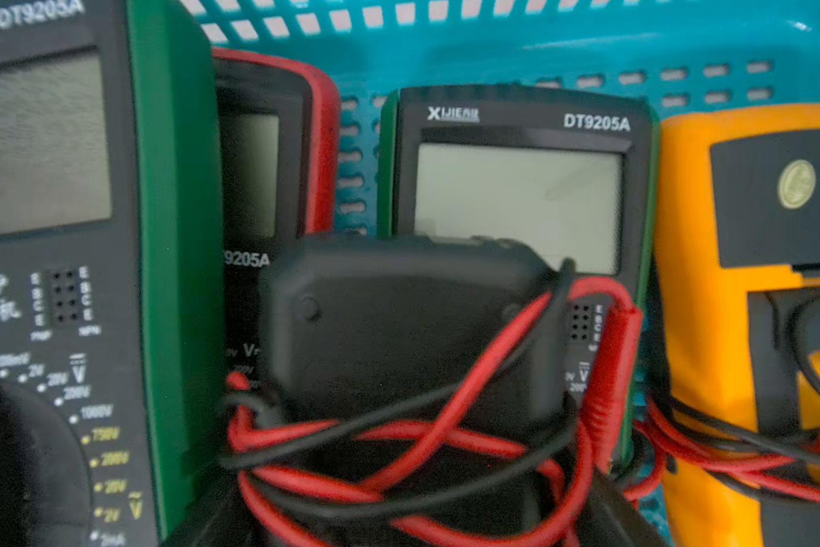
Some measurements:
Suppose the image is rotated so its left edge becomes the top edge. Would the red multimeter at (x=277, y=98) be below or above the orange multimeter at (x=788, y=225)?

above

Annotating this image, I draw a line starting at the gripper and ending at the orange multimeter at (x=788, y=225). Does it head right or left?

right

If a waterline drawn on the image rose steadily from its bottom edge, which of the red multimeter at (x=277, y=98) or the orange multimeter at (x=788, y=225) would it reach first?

the orange multimeter

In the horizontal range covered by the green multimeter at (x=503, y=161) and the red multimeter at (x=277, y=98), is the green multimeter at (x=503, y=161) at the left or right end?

right

